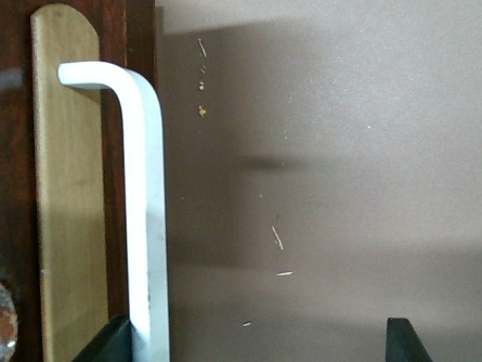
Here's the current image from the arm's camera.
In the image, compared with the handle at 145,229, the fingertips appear lower.
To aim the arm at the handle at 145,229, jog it 3.6 centimeters to the left and 4.5 centimeters up.
